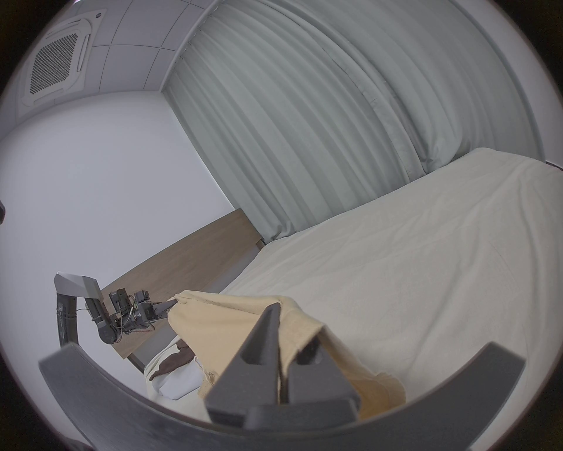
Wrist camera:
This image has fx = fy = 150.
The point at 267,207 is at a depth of 139.8cm.
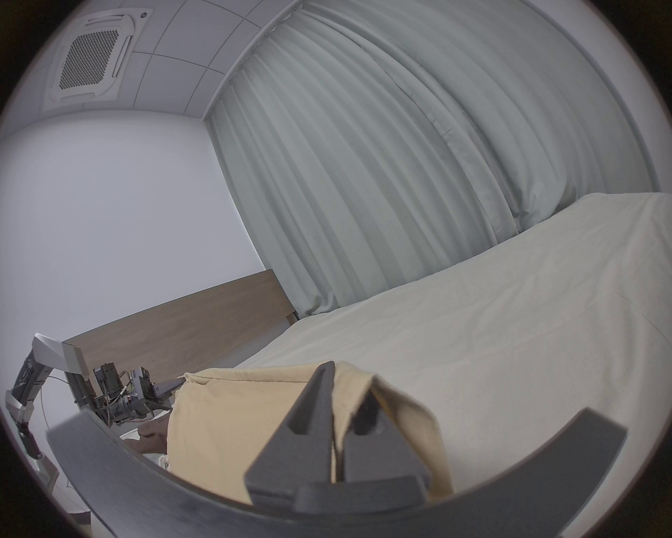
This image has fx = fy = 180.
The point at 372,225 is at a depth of 97.1cm.
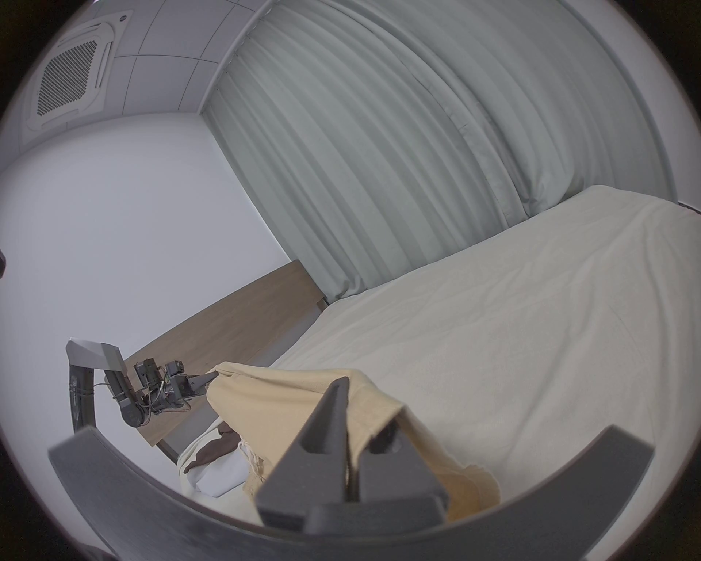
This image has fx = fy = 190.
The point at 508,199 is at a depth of 72.8cm.
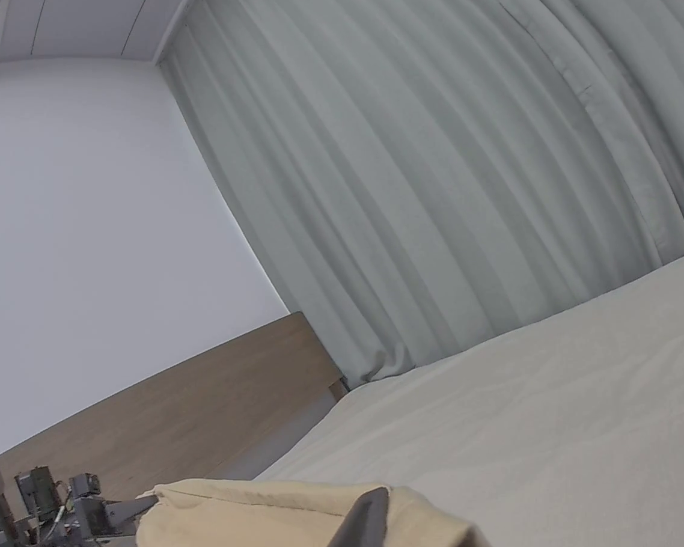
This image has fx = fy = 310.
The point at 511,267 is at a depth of 95.1cm.
